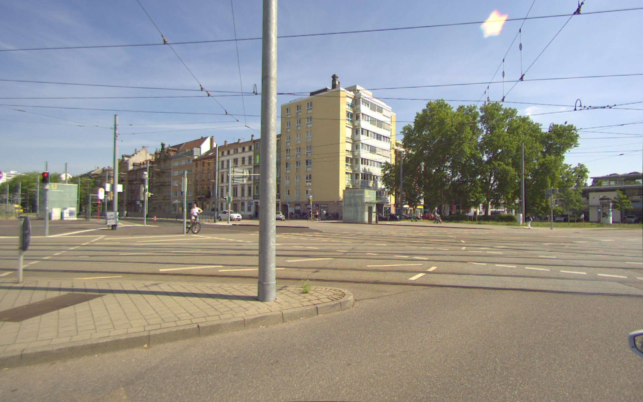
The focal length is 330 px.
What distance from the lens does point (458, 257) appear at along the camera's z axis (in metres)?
9.76

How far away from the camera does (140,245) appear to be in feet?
39.5

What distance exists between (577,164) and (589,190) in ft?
73.0

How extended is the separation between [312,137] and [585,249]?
5355 centimetres

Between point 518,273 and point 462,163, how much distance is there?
1918 inches

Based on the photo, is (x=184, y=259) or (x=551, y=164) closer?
(x=184, y=259)

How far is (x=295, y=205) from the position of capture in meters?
65.6

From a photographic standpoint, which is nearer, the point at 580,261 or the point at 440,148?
the point at 580,261

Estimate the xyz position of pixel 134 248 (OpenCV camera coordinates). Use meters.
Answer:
(-6.47, 1.48, 11.23)

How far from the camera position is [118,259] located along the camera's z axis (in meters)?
8.60

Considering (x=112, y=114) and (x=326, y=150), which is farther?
(x=326, y=150)

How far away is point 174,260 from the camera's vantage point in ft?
29.0

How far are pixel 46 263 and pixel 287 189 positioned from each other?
5896cm

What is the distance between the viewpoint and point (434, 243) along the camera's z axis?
1406 centimetres

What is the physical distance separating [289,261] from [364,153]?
5588 cm

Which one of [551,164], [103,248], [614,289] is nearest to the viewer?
[614,289]

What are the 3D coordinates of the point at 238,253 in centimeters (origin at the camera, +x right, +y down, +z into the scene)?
(-267, 149, 1027)

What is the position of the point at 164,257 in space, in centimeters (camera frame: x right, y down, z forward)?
(-442, 144, 915)

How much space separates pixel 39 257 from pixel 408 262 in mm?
10014

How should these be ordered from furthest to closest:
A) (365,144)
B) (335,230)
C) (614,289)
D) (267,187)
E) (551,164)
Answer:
(365,144)
(551,164)
(335,230)
(614,289)
(267,187)

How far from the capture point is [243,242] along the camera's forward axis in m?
13.8

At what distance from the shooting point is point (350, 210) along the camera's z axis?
42700mm

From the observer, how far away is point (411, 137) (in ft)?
202
